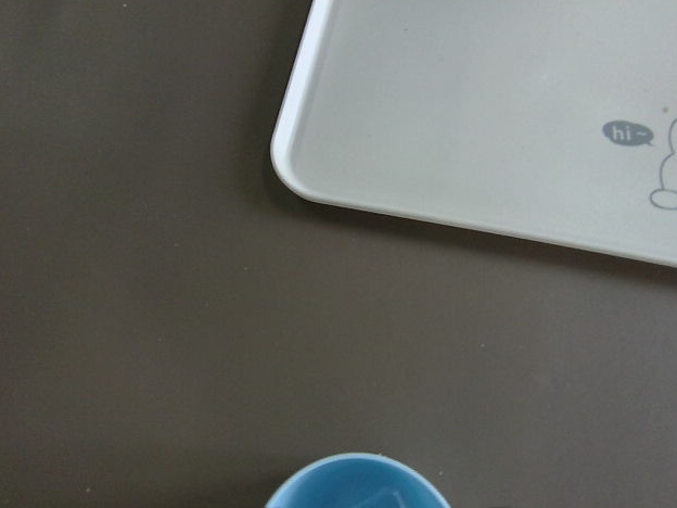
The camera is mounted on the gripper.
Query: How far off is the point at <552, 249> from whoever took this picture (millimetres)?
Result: 278 mm
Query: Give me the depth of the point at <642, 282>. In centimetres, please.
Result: 26.9 cm
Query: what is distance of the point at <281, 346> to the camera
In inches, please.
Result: 10.8 in
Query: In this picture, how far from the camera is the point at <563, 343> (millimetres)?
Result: 263 mm
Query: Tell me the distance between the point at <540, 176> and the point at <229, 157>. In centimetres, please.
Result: 18.6 cm
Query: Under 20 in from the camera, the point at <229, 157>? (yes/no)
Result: yes
